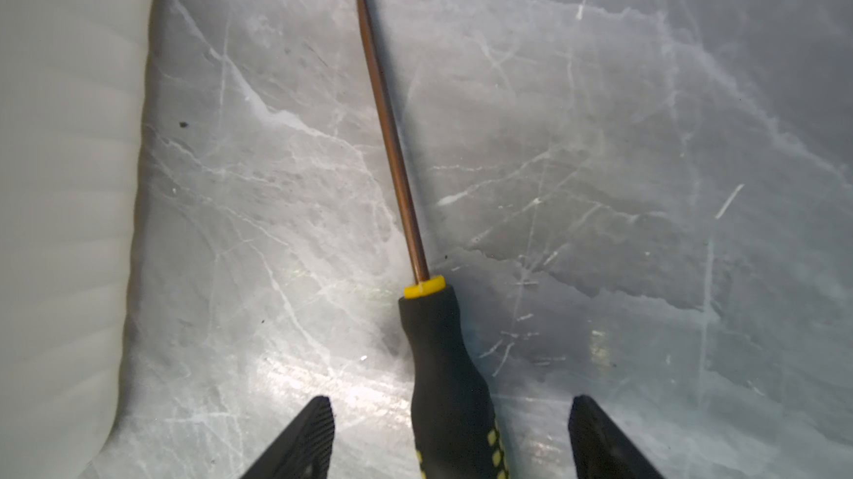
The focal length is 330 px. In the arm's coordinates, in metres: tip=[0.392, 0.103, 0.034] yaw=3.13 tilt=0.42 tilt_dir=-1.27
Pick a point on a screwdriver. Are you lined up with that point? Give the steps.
Screwdriver: at (459, 445)
Spot straight below the gripper: (454, 413)
Offset right in the image ~ 0.001 m
Offset up in the image ~ -0.007 m
Image right, in the arm's axes = (cos(yaw), sin(yaw)) = (cos(3.13), sin(3.13)) = (-1.000, 0.012)
Image up, in the arm's axes = (-sin(yaw), cos(yaw)) = (-0.012, -1.000)
Move = offset right * image right + offset up * image up = 0.001 * (-1.000, 0.012) + (-0.007) * (-0.012, -1.000) = (-0.001, 0.007) m
New position = tip + move = (0.392, 0.103) + (-0.001, 0.007) = (0.391, 0.110) m
Length of the move = sqrt((-0.001)**2 + 0.007**2) = 0.007 m
Lined up (within 0.02 m)? 0.007 < 0.02, so yes
